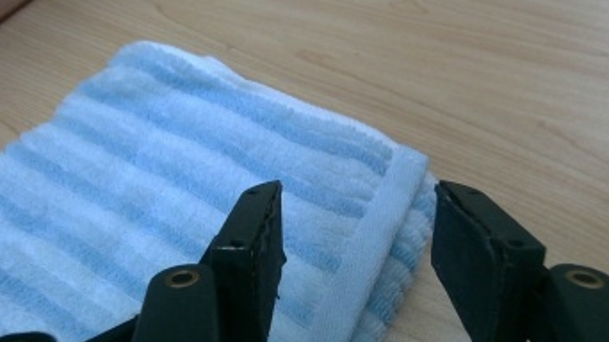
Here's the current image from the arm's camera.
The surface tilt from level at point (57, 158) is 4 deg.
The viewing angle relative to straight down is 33 deg.
